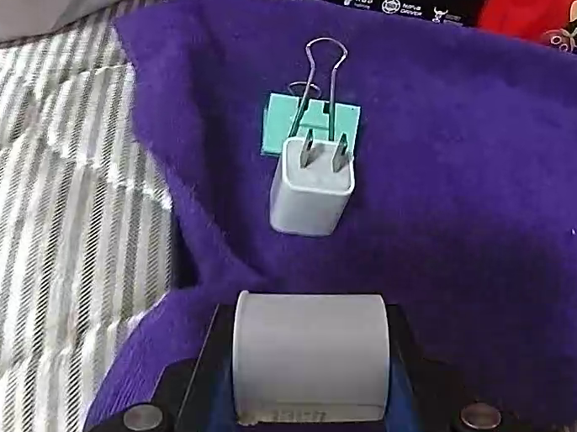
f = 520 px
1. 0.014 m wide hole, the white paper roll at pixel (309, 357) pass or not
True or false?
false
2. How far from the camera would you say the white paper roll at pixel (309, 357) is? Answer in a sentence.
From where the picture was taken, the white paper roll at pixel (309, 357) is about 0.097 m away.
